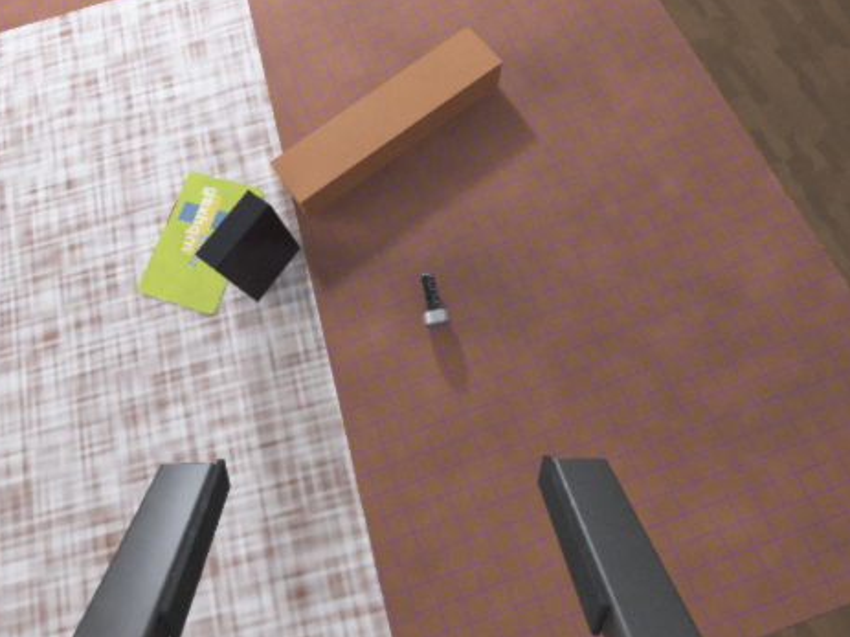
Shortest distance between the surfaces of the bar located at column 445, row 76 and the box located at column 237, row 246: 1.8 cm
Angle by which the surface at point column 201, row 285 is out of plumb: 90°
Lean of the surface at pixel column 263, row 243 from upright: 0°
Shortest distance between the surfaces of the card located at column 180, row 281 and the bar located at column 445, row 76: 1.3 cm
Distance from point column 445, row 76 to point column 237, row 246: 16.5 cm
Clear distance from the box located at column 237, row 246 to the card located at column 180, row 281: 0.9 cm
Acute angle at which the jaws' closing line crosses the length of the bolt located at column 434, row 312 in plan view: 81°
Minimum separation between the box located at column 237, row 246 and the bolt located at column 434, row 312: 7.6 cm
